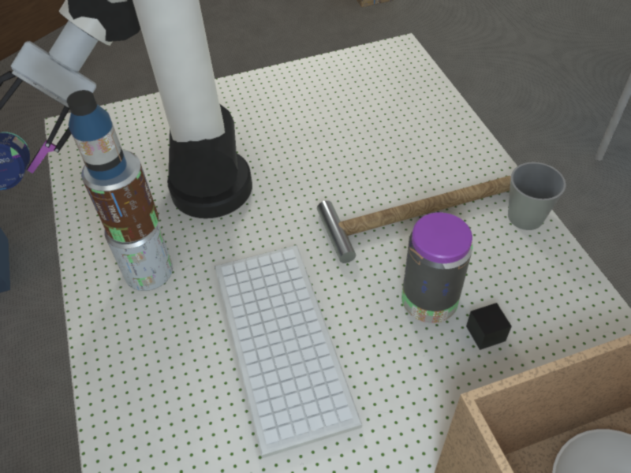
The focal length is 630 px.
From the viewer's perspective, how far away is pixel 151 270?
900mm

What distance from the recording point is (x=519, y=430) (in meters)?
0.702

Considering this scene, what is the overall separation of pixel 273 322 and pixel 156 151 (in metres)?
0.436

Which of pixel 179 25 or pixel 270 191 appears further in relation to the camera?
pixel 270 191

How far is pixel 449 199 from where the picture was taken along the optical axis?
39.40 inches

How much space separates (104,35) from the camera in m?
0.904

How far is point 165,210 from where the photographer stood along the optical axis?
40.85 inches

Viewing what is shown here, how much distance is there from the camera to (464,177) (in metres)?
1.062

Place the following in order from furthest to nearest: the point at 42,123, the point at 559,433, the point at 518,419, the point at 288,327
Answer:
the point at 42,123 > the point at 288,327 > the point at 559,433 > the point at 518,419

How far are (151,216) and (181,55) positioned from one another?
21.5 cm

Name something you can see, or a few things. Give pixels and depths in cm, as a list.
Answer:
- can [124,202]: 79.1 cm
- cube [488,325]: 83.3 cm
- jar [436,266]: 78.0 cm
- bottle [95,136]: 72.3 cm

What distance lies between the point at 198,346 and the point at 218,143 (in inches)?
11.80

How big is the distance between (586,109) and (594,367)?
7.242 feet

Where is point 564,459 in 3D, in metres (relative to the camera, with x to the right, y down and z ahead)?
(0.291, 0.261, 0.733)

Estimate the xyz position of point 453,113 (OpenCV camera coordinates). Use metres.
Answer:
(0.256, -0.228, 1.167)

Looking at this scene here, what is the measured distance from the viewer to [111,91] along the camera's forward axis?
8.991 ft

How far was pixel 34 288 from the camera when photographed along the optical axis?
208.6 cm

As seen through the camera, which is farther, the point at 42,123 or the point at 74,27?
the point at 42,123
